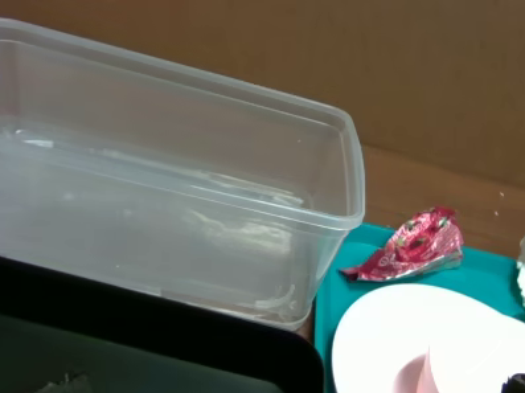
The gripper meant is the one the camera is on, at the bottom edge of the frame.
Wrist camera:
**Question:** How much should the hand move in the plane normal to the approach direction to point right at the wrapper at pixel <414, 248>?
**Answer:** Right by 4.2 in, down by 4.3 in.

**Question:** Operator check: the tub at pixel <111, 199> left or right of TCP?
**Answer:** Left.

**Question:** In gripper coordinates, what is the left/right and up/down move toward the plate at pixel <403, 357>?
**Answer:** Right by 3.0 in, down by 5.4 in.

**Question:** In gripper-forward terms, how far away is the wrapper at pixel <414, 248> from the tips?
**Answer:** Roughly 11.0 in.

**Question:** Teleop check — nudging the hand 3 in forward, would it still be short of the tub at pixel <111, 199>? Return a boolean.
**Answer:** True

